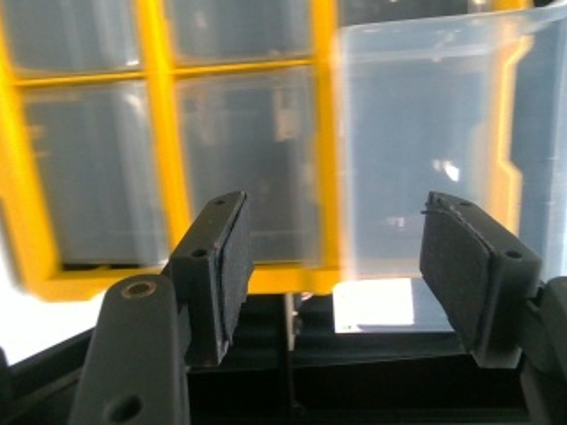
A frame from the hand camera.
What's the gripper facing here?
a yellow-framed unit with clear plastic compartments

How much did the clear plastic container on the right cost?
Can't tell its price from the photo.

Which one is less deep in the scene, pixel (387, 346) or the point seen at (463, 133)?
point seen at (463, 133)

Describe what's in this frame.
Two black gripper fingers are in front of a yellow-orange frame with clear plastic compartments, one of which seems to stick out at the right with a white label on it.

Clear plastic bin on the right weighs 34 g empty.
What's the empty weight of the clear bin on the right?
It's 34 g empty.

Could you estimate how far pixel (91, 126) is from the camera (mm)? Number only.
239

